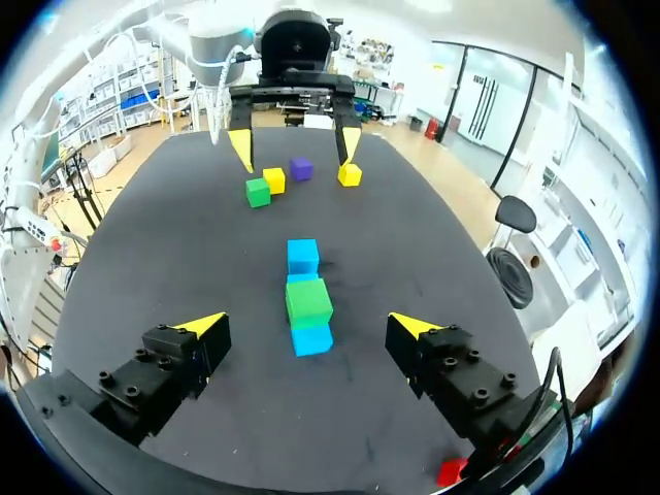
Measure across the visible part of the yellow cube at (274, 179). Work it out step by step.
Real span ≈ 4.2 cm
Endpoints: (274, 168), (274, 194)
Apparent span = 194 - 168 = 26 px
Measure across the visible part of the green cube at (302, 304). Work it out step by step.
Real span ≈ 3.3 cm
Endpoints: (286, 307), (330, 300)
Apparent span = √((330 - 286)² + (307 - 300)²) = 45 px
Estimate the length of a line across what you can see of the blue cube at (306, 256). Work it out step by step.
Real span ≈ 3.2 cm
Endpoints: (288, 256), (319, 256)
Apparent span = 319 - 288 = 31 px
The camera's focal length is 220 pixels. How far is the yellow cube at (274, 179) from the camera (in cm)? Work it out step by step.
Depth = focal length · real span / apparent span = 220 · 4.2 / 26 = 35.5 cm
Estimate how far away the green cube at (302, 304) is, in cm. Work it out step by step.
Depth = focal length · real span / apparent span = 220 · 3.3 / 45 = 16.1 cm
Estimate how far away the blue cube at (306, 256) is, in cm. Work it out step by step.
Depth = focal length · real span / apparent span = 220 · 3.2 / 31 = 22.7 cm
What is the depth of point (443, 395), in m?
0.046
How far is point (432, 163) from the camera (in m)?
2.634
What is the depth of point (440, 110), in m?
3.426
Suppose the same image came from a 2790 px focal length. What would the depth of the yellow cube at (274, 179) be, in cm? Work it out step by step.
Depth = focal length · real span / apparent span = 2790 · 4.2 / 26 = 450.7 cm
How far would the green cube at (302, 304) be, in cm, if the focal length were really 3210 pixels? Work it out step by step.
Depth = focal length · real span / apparent span = 3210 · 3.3 / 45 = 235.4 cm
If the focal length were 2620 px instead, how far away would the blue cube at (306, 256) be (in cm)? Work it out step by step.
Depth = focal length · real span / apparent span = 2620 · 3.2 / 31 = 270.5 cm
